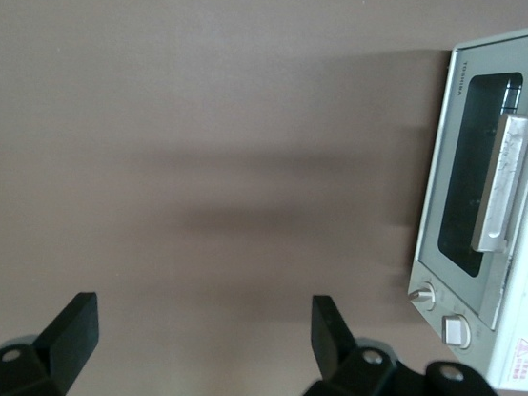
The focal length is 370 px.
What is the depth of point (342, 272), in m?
0.568
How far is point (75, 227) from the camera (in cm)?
55.4
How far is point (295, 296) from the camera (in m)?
0.577
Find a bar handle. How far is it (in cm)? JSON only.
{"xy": [502, 183], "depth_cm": 34.3}
